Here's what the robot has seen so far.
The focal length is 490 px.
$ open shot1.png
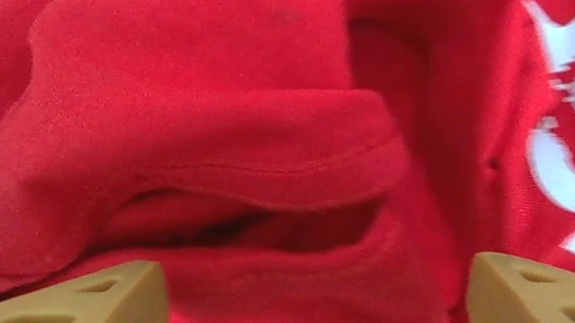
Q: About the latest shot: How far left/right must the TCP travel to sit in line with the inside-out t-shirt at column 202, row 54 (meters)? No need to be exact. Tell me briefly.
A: Best guess: 0.02m left.
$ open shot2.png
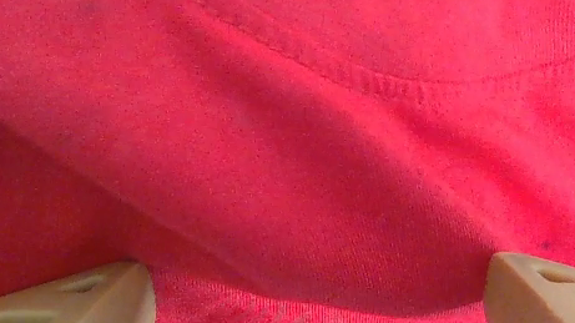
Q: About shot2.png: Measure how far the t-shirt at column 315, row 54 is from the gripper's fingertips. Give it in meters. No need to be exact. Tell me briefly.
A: Around 0.04m, I'd say.
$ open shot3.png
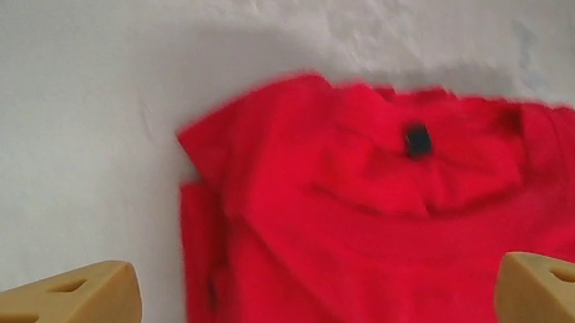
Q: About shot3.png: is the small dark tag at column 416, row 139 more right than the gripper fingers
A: Yep.
